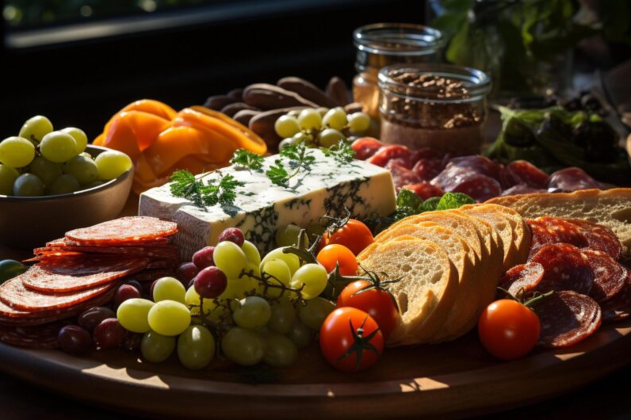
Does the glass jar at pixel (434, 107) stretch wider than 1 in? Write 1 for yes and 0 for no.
1
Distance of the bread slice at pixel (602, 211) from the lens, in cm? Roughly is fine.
It's about 86 cm away.
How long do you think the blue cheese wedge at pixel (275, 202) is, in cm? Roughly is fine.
Roughly 16 cm.
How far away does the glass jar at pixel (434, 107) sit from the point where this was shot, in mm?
Estimated at 1000 mm.
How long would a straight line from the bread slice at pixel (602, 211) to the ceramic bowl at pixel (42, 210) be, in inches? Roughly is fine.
My estimate is 14 in.
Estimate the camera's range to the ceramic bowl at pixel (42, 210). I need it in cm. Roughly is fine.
Close to 82 cm.
